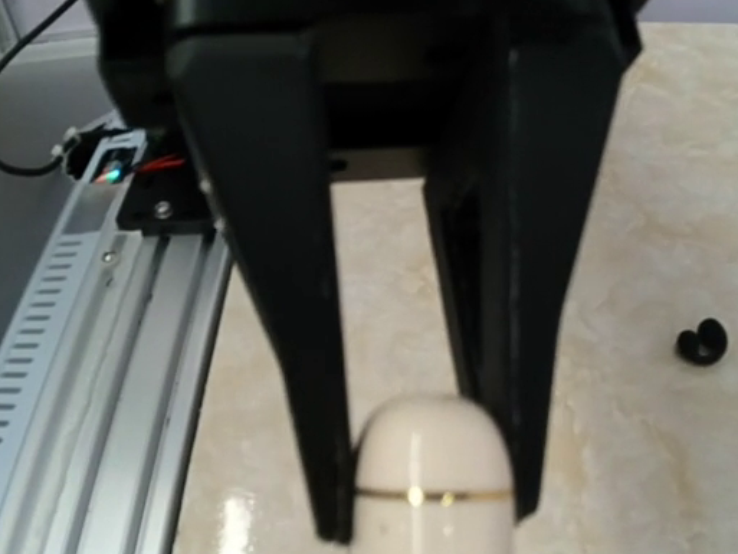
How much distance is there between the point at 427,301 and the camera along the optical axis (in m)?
0.412

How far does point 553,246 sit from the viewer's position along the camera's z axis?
10.9 cm

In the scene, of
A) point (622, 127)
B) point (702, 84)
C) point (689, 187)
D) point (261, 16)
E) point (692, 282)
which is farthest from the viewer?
point (702, 84)

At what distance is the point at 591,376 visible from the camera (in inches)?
14.38

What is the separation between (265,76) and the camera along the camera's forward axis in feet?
0.333

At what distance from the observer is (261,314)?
0.354 feet

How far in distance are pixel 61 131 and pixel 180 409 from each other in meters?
0.316

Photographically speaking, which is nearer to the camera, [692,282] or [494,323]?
[494,323]

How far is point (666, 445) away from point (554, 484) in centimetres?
6.0

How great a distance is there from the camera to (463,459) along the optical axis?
99 millimetres

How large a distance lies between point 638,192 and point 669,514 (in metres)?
0.228

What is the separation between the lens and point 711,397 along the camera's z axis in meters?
0.348

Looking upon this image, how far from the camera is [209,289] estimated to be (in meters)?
0.432

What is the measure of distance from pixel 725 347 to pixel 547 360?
296 millimetres

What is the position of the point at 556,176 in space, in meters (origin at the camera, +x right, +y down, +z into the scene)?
(0.028, -0.015, 0.108)

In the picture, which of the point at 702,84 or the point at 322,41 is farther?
the point at 702,84

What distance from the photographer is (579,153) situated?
0.356 ft

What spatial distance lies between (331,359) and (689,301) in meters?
0.342

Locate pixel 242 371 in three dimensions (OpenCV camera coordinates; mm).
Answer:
(-68, 51, 388)

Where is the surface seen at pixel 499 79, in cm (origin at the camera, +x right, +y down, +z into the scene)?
(2.0, -3.0, 10.7)

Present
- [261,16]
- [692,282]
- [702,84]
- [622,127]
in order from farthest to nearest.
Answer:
[702,84]
[622,127]
[692,282]
[261,16]

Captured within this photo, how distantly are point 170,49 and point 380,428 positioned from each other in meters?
0.063

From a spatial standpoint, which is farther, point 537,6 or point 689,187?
point 689,187
